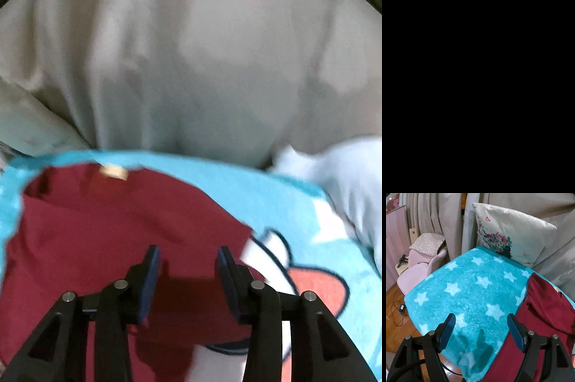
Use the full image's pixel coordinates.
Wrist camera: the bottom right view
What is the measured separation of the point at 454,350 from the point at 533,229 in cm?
44.4

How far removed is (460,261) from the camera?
364mm

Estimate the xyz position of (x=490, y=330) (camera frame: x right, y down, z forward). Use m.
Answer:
(0.026, 0.113, 0.215)

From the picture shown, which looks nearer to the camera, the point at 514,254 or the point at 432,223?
the point at 514,254

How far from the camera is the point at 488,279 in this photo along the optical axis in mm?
327

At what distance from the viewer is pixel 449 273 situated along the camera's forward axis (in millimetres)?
319

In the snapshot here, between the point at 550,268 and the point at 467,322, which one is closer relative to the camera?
the point at 467,322

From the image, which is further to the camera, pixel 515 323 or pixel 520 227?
pixel 520 227

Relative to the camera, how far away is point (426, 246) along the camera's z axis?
0.77 m

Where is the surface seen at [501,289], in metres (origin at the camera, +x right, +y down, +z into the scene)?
(0.072, 0.006, 0.306)

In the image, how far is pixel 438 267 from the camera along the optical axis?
0.73 meters

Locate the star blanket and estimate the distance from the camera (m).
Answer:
(467, 283), 0.305 m

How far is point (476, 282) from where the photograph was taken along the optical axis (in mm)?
313

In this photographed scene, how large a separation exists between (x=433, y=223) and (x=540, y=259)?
1013 mm

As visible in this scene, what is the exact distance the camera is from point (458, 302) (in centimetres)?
25.8

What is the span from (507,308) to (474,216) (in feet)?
1.52

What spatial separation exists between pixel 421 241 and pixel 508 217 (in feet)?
3.15

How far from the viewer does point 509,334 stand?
0.679 ft
